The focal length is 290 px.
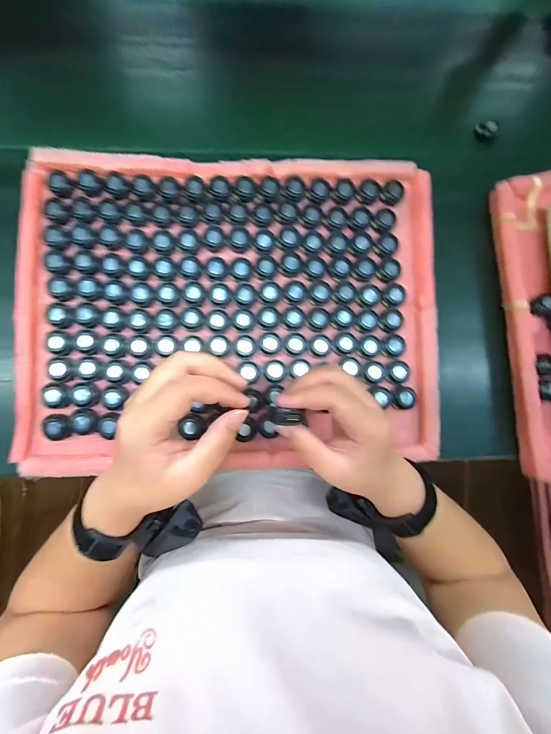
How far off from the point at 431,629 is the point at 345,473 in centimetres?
12.3

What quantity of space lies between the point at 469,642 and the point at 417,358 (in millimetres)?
277

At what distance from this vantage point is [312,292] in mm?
357

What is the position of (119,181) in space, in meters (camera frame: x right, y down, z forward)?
(-0.189, -0.224, 0.354)

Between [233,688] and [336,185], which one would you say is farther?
[336,185]

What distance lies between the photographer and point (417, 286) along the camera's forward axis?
1.209ft

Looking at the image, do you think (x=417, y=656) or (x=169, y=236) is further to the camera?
(x=169, y=236)

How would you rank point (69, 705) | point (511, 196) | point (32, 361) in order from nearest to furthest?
point (69, 705)
point (32, 361)
point (511, 196)

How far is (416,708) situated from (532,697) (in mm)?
134

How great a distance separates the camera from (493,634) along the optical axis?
0.817ft

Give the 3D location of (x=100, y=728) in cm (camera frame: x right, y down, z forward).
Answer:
(-9.4, 19.5, 15.8)

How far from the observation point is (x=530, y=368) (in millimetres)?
358

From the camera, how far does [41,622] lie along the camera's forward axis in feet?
0.840

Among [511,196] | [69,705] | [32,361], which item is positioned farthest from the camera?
[511,196]

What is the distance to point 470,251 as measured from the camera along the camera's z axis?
0.422 m

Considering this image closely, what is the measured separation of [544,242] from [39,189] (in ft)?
2.050

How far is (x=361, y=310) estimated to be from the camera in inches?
14.27

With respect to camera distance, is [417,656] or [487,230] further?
[487,230]

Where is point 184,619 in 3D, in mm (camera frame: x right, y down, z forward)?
(-65, 182, 211)

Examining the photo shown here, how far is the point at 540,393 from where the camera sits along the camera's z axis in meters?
0.357

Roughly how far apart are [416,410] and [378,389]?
2.19 inches

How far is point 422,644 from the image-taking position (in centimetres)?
19.6

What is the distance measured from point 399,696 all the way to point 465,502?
0.636 metres
